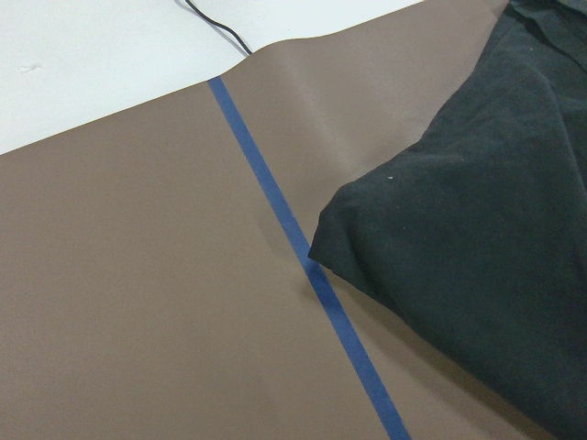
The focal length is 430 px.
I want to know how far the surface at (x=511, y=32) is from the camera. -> The surface at (x=511, y=32) sits about 33.0 centimetres away.
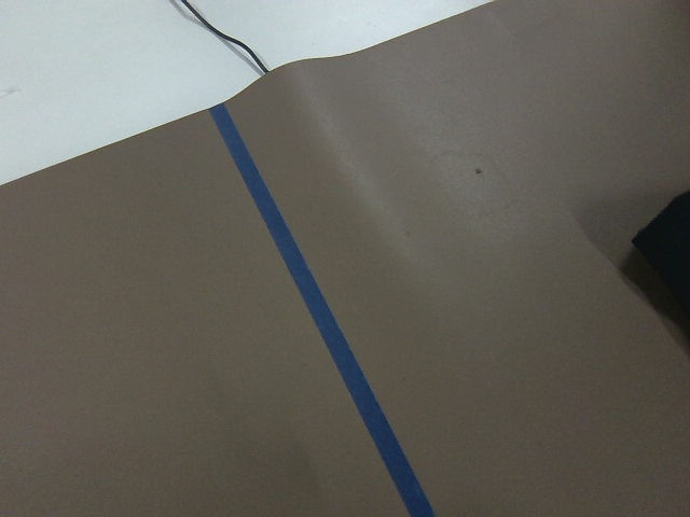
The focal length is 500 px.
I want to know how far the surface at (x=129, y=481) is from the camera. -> The surface at (x=129, y=481) sits about 22.9 centimetres away.
